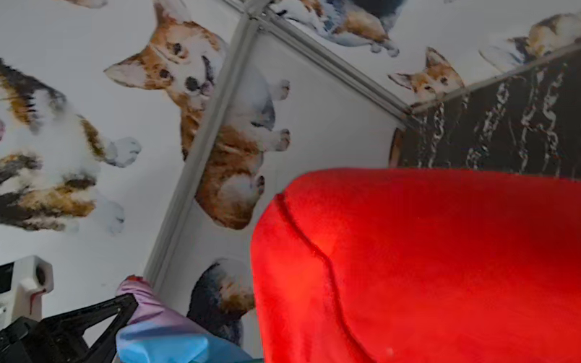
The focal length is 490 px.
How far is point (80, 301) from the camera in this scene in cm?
80.3

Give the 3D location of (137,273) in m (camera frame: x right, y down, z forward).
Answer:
(-0.250, 0.144, 0.847)

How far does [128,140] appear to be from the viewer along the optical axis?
866 mm

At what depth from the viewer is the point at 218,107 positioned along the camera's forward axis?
0.935m

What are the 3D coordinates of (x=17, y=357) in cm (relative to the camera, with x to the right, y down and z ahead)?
(-21.7, 13.3, 41.8)

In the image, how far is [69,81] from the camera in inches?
32.88

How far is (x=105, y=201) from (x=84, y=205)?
0.031 m

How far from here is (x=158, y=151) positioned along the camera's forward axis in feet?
2.904

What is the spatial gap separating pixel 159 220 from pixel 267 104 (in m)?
0.304

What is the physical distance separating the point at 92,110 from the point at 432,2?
0.597 m

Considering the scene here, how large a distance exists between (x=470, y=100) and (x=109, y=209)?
691 millimetres

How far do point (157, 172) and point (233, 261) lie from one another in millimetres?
202

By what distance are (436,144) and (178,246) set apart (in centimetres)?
54.1

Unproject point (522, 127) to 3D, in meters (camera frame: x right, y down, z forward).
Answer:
(0.398, -0.086, 0.791)

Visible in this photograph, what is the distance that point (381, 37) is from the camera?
95.9 cm

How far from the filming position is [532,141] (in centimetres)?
75.9

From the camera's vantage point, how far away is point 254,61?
3.273 feet

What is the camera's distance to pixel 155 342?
16.92 inches
